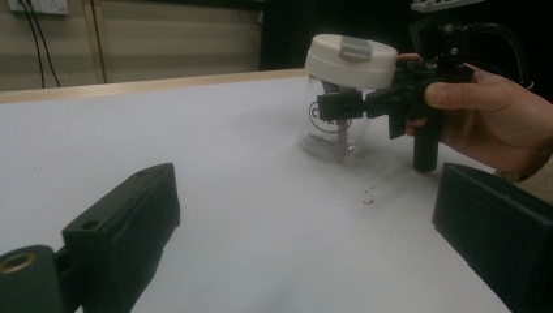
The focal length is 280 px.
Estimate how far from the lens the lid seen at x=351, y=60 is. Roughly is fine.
about 9 inches
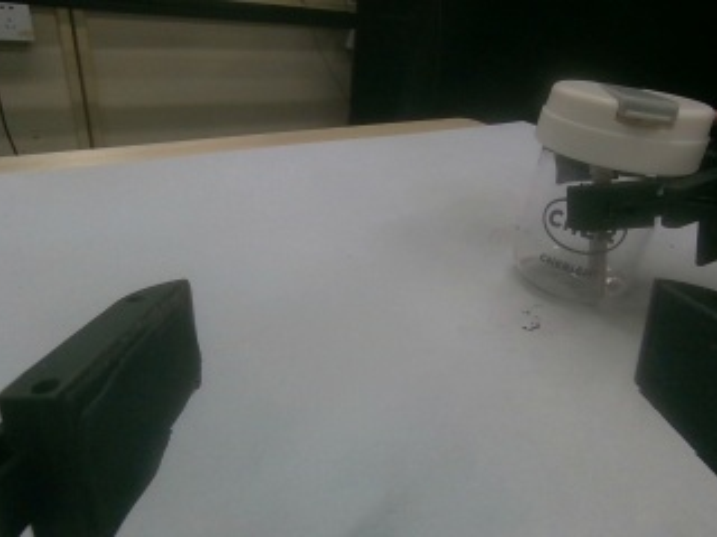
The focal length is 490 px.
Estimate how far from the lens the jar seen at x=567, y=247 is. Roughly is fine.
about 11 inches
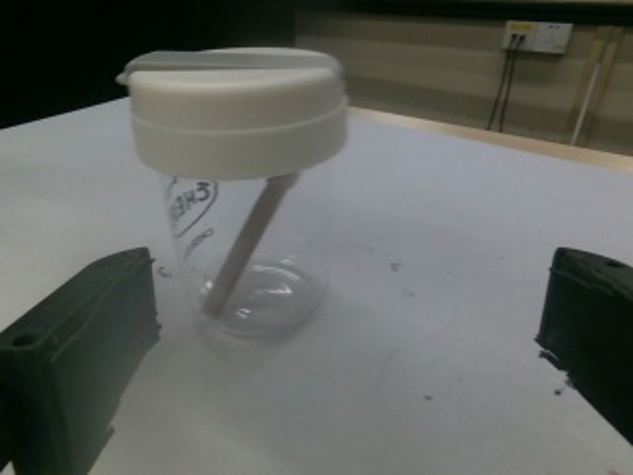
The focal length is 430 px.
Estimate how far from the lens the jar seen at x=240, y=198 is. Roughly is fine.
about 6 inches
